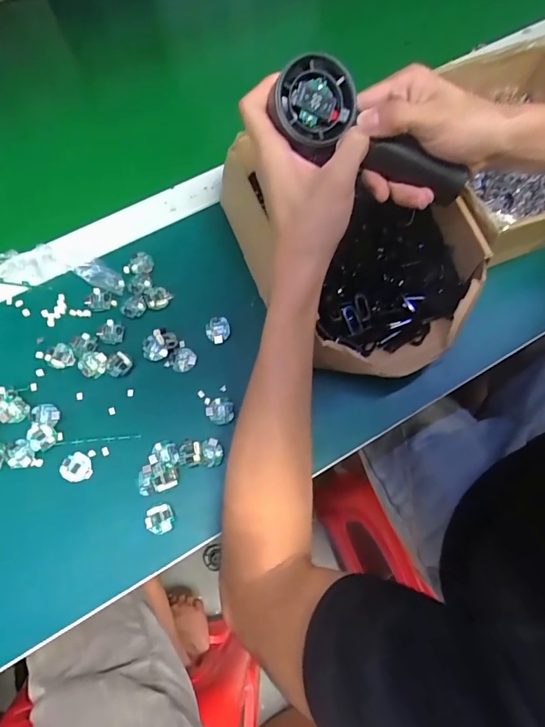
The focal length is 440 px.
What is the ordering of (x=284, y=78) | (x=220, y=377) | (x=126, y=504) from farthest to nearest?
(x=220, y=377) > (x=126, y=504) > (x=284, y=78)

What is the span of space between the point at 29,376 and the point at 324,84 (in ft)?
1.14

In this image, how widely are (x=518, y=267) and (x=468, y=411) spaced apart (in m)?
0.20

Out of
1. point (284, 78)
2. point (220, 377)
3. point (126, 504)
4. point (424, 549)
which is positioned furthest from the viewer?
point (424, 549)

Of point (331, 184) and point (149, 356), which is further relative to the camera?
point (149, 356)

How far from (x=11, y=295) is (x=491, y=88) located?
22.49 inches

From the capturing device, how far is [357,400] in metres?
0.40

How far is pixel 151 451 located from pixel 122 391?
0.06 metres

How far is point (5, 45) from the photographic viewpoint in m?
0.68

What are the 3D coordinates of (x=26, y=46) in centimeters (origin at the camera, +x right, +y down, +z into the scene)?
(-38.6, -49.8, 69.9)

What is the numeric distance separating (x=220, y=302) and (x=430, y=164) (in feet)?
0.73

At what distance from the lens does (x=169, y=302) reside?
0.44 m

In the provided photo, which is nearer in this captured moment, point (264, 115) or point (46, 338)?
point (264, 115)

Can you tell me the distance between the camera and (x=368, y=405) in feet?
1.33

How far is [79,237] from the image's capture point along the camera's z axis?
1.482ft

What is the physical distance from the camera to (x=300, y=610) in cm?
25.7

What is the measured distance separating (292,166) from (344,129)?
46mm

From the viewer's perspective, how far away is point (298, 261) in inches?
12.40

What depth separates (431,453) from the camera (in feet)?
1.72

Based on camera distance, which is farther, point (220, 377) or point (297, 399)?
point (220, 377)

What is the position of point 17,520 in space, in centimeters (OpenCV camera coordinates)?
(-21.3, 13.1, 37.2)

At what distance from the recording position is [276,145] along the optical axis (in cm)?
30.8

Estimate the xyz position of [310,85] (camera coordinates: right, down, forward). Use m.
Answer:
(0.026, -0.190, 0.305)
